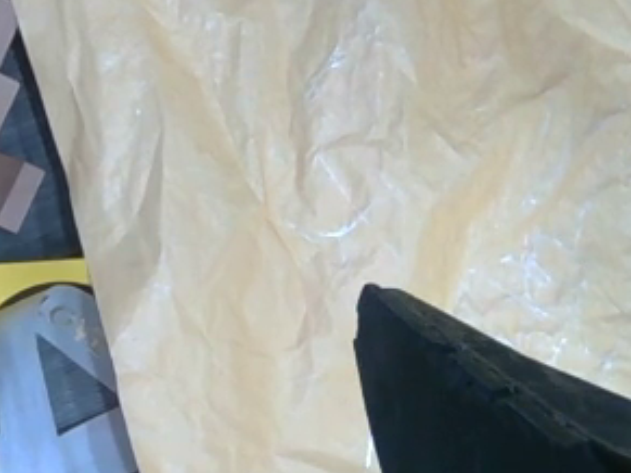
If I'm looking through this camera, how far away is the spot at <61, 313> in centimetres?
33.7 cm

For the log: distance between the spot at <53, 29> and the beige ribbon at <40, 467> in centimetres?
15.6 cm

How distant is the spot at <235, 287> from the spot at <430, 426> in centimetres?
23.2 cm

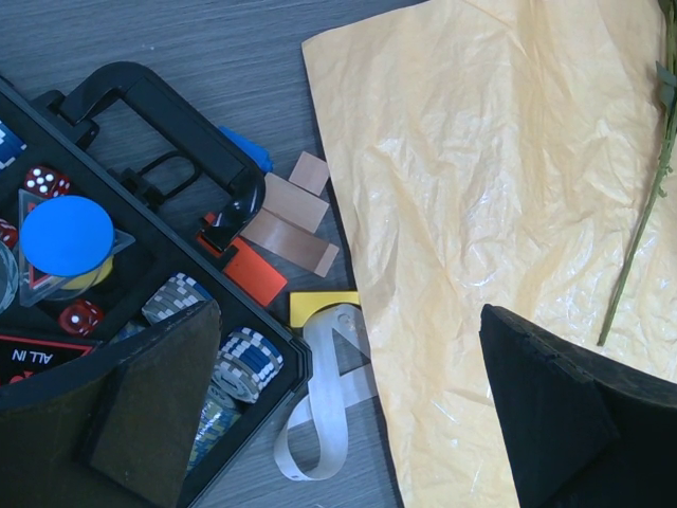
If I'm looking through this camera, how far away is the beige ribbon at <327, 414> in centimetres?
33.5 cm

For the log: distance between the spot at <426, 264> and the beige ribbon at <327, 414> in centimetres?
13.3 cm

How distant is the spot at <40, 436> from the spot at <20, 230> in centimetres?
25.7 cm

